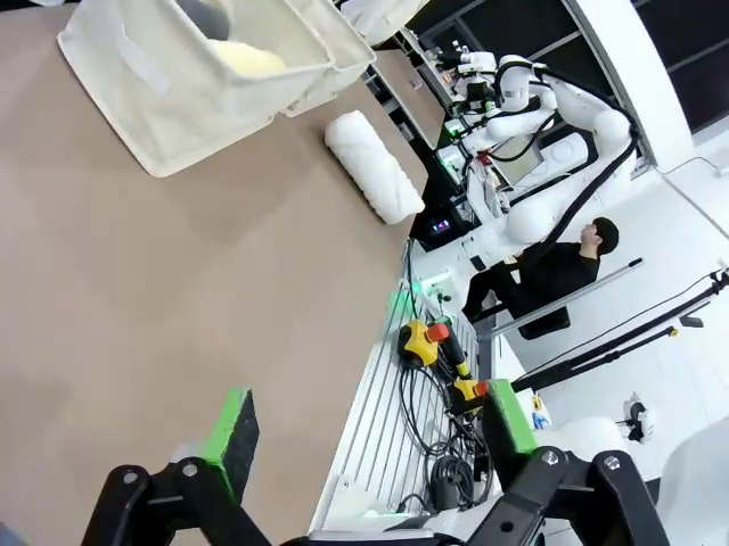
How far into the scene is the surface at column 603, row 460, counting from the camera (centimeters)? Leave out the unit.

9

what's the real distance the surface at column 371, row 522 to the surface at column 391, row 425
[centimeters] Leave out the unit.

23

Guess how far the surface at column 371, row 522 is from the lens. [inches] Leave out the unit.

21

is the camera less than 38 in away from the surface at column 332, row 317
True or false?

True.

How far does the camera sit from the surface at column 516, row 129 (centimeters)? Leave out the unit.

184

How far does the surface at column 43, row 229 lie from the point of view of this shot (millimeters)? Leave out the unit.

243

